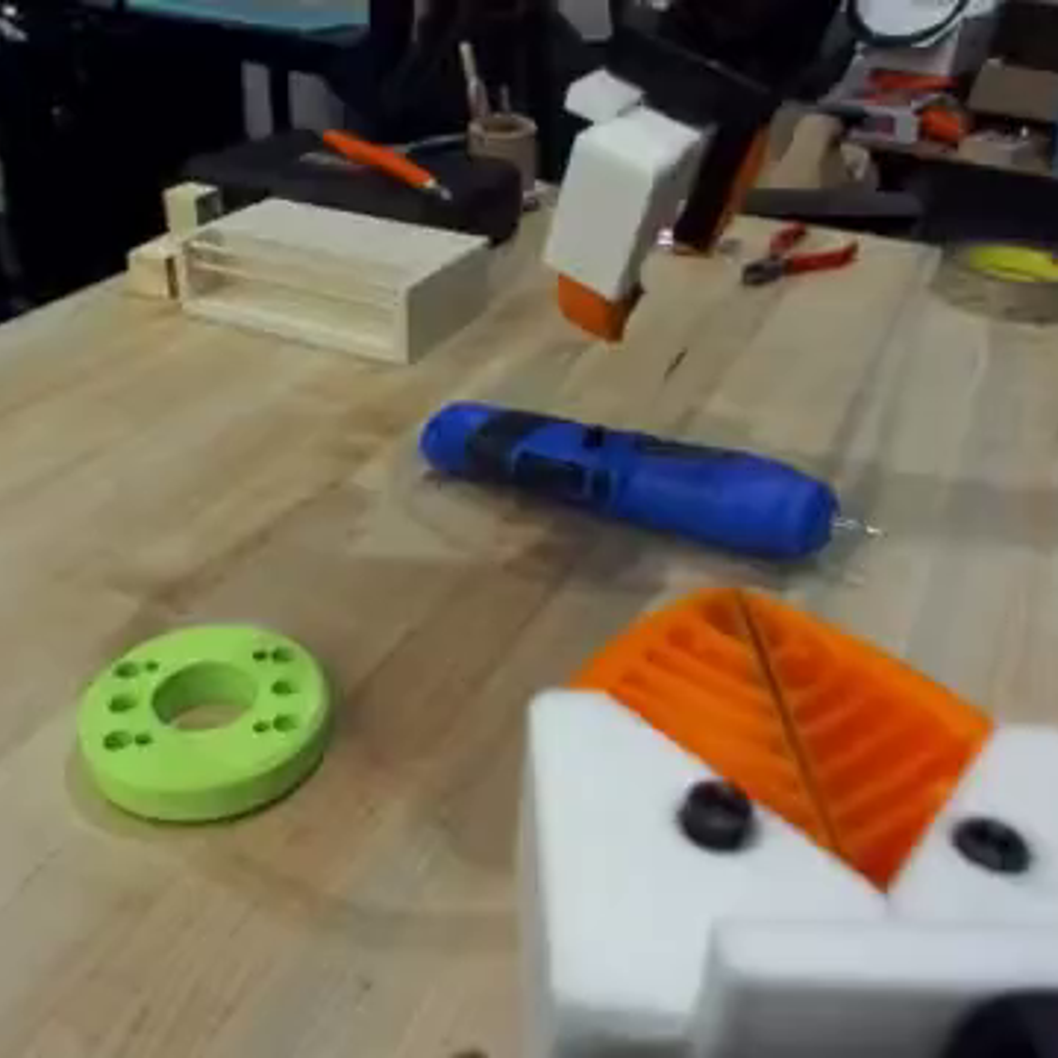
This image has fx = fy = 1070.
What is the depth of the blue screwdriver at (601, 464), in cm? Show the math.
Physical size ~ 20.2 cm
Edges: (432, 419), (832, 526)
Size in pixels = sqrt((832 - 432)**2 + (526 - 419)**2) = 414 px
Distance = focal length * physical size / size in pixels = 1070 * 20.2 / 414 = 52.2 cm
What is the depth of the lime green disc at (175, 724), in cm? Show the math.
Physical size ~ 8.7 cm
Edges: (77, 724), (327, 724)
Size in pixels = 327 - 77 = 250 px
Distance = focal length * physical size / size in pixels = 1070 * 8.7 / 250 = 37.2 cm
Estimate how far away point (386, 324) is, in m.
0.68
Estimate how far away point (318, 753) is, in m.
0.39
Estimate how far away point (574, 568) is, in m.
0.50
